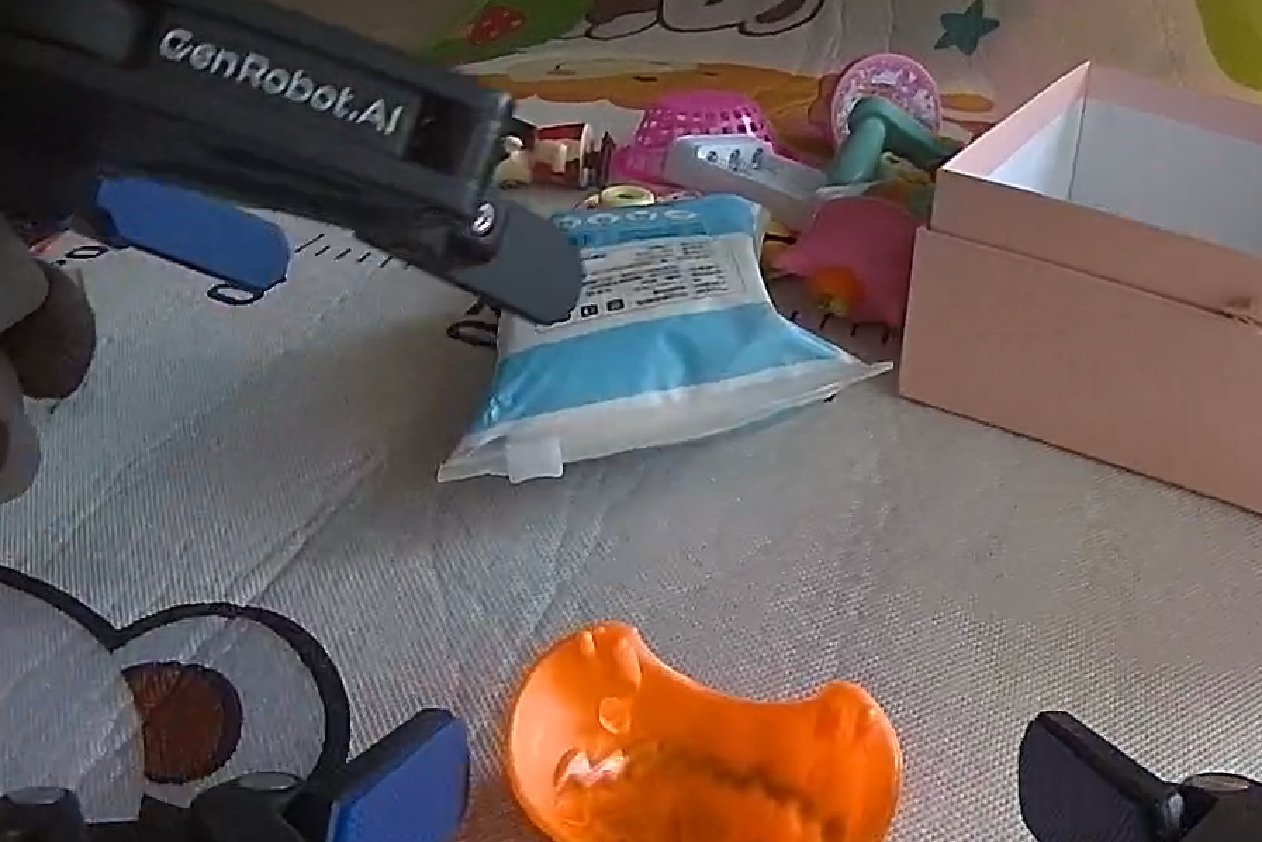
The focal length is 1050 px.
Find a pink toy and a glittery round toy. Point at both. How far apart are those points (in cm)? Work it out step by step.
Pink toy: at (691, 111), depth ~ 41.4 cm
Glittery round toy: at (902, 79), depth ~ 43.3 cm
Offset across the image ~ 9.4 cm
Depth offset = 43.3 - 41.4 = 1.9 cm
Distance = sqrt(offset across the image**2 + depth offset**2) = sqrt(9.4**2 + 1.9**2) = 9.6 cm
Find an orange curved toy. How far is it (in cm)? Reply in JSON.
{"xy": [674, 753], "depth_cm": 13.3}
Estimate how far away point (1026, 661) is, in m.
0.21
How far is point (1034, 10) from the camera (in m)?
0.59
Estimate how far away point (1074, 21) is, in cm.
57.3
